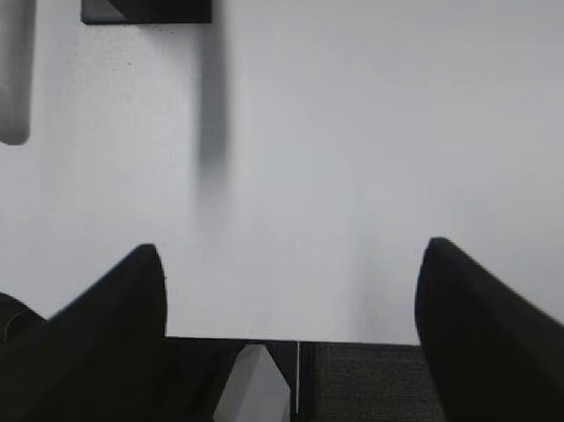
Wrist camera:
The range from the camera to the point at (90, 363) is 8.0 centimetres.
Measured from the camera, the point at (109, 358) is 8.6 centimetres away.
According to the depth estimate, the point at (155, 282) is 11.3 centimetres from the camera.
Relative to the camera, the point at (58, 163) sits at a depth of 31.2 centimetres.
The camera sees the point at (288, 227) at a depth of 30.2 centimetres.
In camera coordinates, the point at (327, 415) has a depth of 102.5 centimetres.
